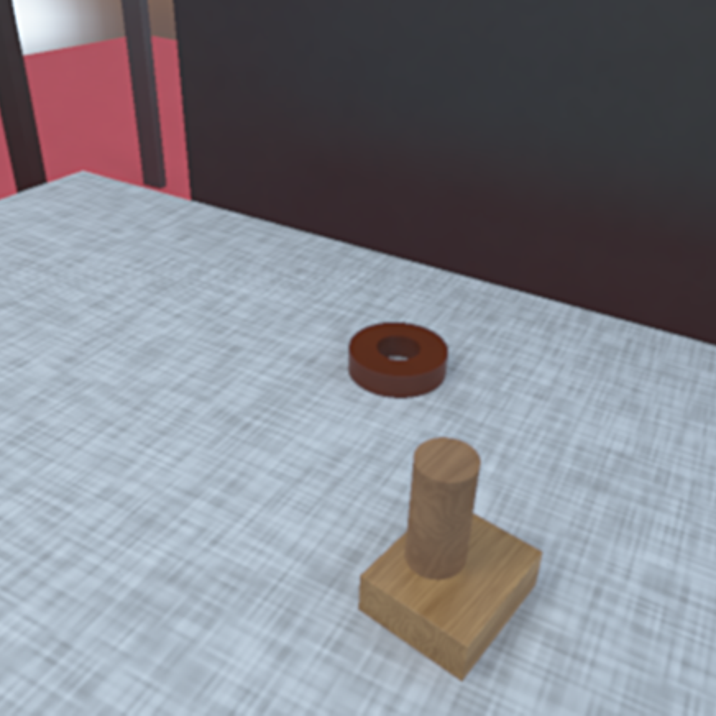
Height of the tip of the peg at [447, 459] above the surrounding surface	61 mm
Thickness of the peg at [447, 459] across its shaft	30 mm
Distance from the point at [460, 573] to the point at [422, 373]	175 mm
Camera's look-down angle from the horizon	34 deg
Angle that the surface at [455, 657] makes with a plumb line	0 deg
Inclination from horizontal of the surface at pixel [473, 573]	1 deg
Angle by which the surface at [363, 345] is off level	0 deg
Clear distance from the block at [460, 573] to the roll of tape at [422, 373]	119 mm
